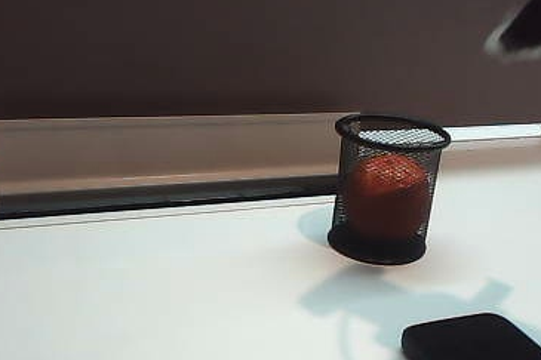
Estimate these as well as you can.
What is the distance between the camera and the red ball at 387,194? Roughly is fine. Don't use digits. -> Fifty-two centimetres
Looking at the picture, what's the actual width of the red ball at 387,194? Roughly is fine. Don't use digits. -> Seven centimetres
